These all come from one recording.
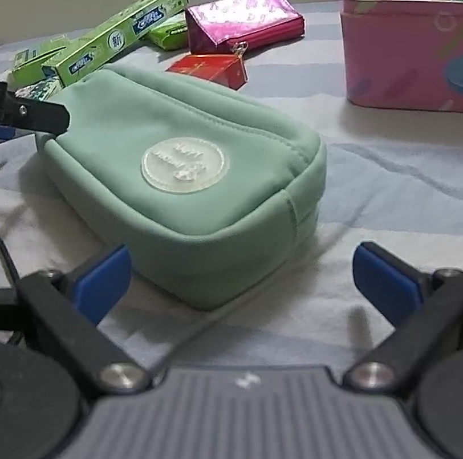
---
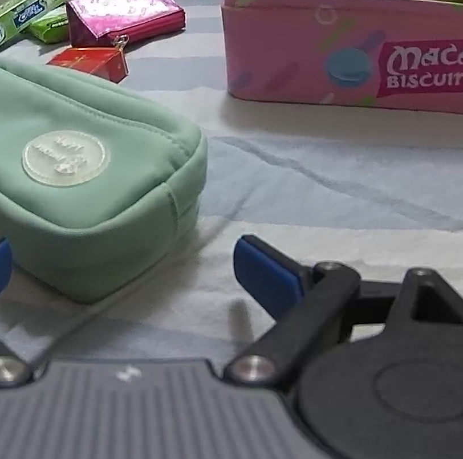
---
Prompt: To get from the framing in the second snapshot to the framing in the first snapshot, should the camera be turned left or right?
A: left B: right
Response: A

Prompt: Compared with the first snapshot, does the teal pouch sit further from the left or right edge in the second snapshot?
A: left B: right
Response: B

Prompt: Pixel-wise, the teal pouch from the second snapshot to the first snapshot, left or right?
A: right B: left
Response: A

